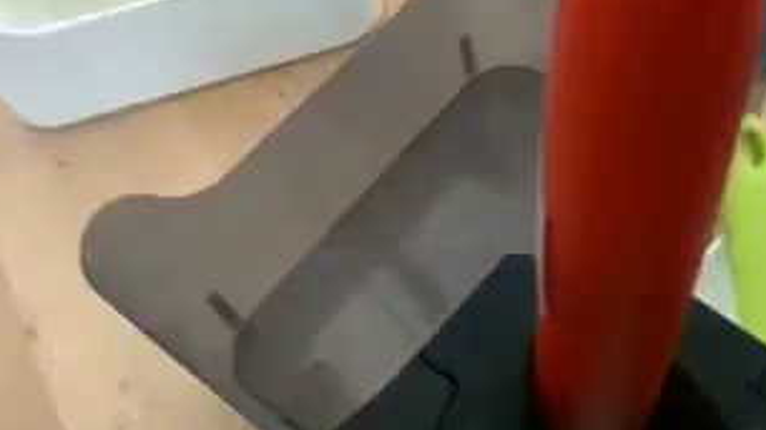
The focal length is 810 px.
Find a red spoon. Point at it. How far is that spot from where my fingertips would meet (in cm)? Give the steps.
Where the fingertips would meet: pixel (562, 283), depth ≈ 10.9 cm
Red spoon: pixel (661, 6), depth ≈ 5.0 cm
Ahead = object depth − fingertip depth = 5.0 − 10.9 = -5.9 cm
Right of the fingertips ≈ 0.0 cm
Down from the fingertips ≈ -2.7 cm
Straight-line distance = √(ahead² + right² + down²) = √((-5.9)² + 0.0² + (-2.7)²) = 6.5 cm
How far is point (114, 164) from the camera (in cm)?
35.6
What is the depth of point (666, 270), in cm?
6.1
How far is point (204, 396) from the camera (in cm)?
28.0
